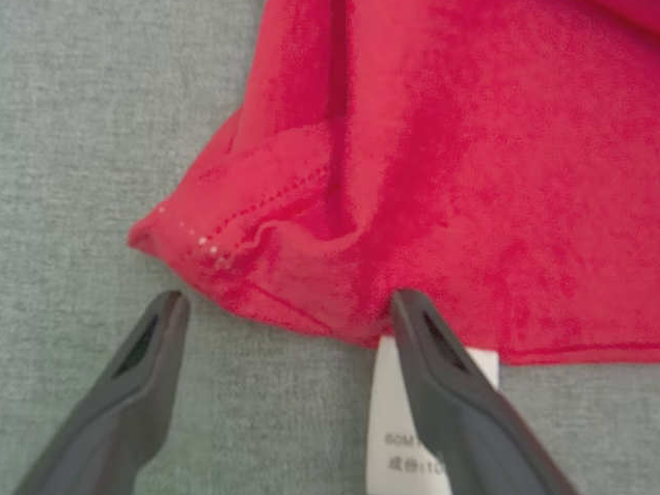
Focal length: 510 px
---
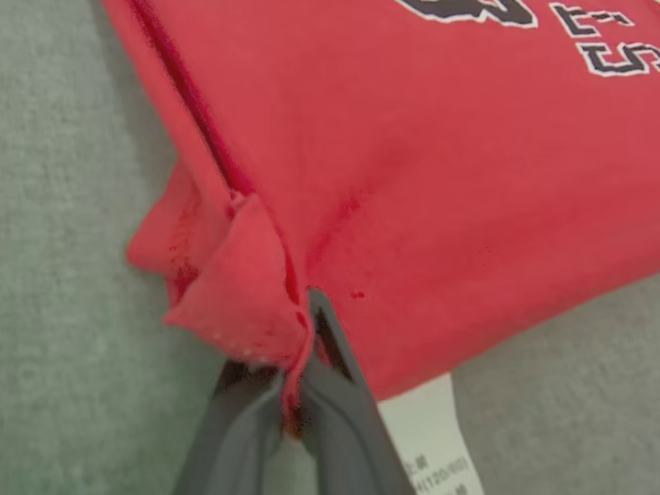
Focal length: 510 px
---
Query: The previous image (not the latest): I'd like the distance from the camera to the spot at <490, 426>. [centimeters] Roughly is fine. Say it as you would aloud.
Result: Seven centimetres
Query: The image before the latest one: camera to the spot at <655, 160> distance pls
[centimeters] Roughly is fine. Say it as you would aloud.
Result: Thirteen centimetres
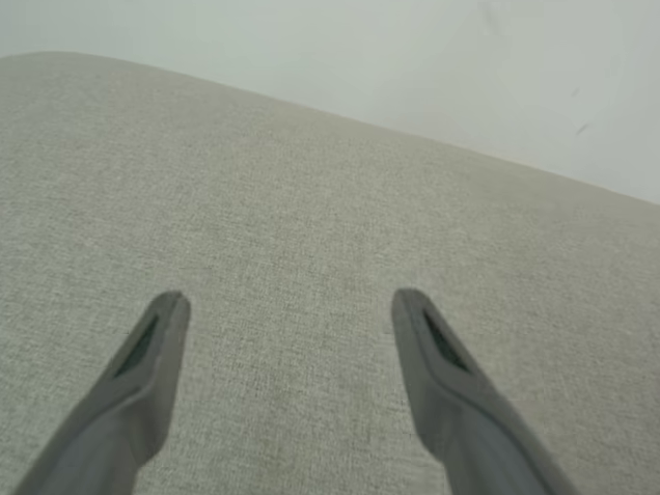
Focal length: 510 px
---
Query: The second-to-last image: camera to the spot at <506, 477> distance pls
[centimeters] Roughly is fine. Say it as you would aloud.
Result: Twelve centimetres
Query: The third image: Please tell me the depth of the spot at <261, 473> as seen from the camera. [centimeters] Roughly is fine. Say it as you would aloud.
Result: Seventeen centimetres
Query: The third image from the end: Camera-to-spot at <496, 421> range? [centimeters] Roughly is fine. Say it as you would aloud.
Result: Seven centimetres
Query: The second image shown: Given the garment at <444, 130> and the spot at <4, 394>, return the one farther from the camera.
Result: The garment at <444, 130>
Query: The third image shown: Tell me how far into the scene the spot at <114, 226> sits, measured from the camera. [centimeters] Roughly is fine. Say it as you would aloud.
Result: Twenty-three centimetres
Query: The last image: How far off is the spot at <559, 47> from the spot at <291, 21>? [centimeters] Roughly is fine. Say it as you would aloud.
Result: Thirty-one centimetres
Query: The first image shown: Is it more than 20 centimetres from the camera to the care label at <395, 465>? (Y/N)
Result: N
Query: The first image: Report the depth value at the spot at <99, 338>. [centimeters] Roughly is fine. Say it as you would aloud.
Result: Ten centimetres
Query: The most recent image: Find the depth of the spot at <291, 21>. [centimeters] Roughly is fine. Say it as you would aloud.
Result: Fifty-nine centimetres
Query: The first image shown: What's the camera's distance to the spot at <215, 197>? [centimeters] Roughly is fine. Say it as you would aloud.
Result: Ten centimetres
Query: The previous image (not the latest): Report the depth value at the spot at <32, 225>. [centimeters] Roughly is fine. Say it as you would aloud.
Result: Ten centimetres
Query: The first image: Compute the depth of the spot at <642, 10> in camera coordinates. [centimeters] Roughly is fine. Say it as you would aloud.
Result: Thirteen centimetres
